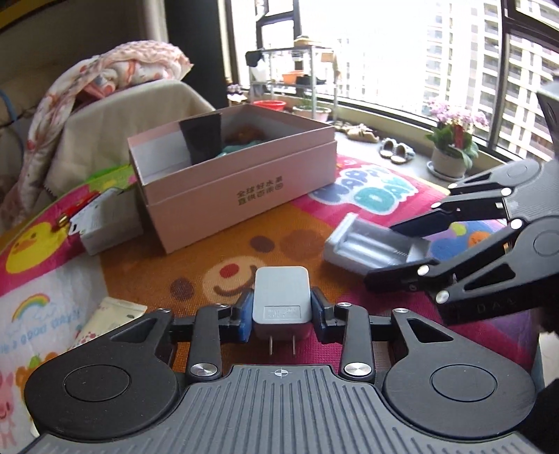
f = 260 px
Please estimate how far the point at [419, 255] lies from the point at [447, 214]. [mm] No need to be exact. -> 41 mm
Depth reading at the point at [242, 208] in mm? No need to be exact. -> 231 mm
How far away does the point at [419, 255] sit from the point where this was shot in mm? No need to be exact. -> 171 mm
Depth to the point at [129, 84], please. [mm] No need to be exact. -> 402 mm
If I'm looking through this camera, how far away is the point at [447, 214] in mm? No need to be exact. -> 171 mm
